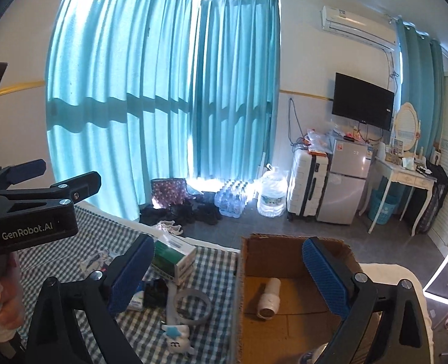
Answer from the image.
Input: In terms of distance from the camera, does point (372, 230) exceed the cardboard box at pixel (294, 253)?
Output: yes
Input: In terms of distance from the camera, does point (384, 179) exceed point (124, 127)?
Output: yes
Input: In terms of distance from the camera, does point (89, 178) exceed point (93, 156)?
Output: no
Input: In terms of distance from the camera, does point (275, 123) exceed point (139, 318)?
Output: yes
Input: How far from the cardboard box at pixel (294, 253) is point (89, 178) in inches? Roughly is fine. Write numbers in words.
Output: fifteen inches
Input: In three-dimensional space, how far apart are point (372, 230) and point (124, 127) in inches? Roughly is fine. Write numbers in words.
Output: ninety-four inches
